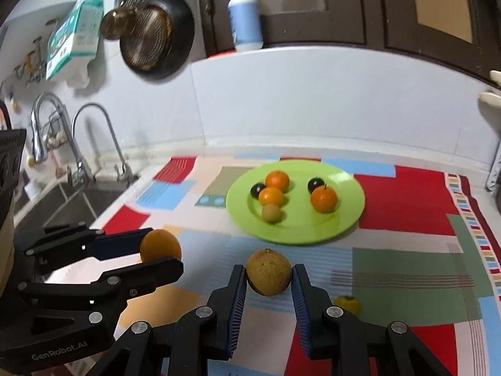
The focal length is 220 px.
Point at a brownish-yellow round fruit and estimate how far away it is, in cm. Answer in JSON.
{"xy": [268, 269], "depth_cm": 11.0}
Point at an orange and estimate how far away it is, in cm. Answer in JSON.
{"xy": [158, 244], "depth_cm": 12.6}
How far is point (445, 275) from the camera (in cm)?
20.5
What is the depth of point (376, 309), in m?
0.196
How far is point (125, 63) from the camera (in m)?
0.353
